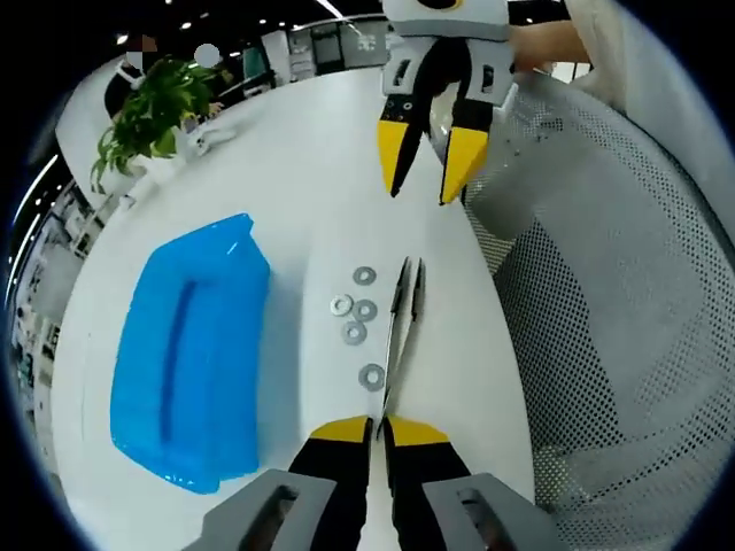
Estimate how far from the lens the spot at [199, 429] is. In centimeters, please. A rough figure will do. Leave out the unit.
12
Estimate how far from the lens the spot at [275, 271] is. In centimeters, please. A rough figure will do. Leave out the unit.
18
Estimate how far from the lens the spot at [438, 181] is. In centimeters, please. A rough figure will do. Leave out the unit.
23
Estimate how far from the lens the spot at [270, 357] is. In centimeters, please. A rough figure will do. Leave out the unit.
15
Estimate how far from the lens the spot at [323, 155] is. In centimeters, please. A rough figure will do. Leave out the unit.
28
Estimate how far from the lens the spot at [547, 467] is. In centimeters, please. A rough figure will do. Leave out the unit.
10
